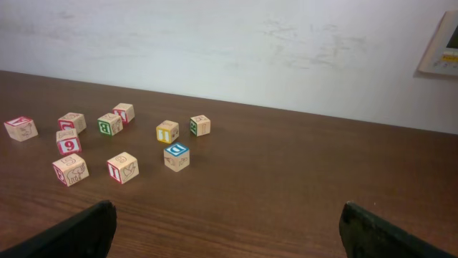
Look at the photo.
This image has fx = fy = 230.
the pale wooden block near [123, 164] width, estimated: 4.3 centimeters
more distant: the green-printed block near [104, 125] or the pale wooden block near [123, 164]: the green-printed block
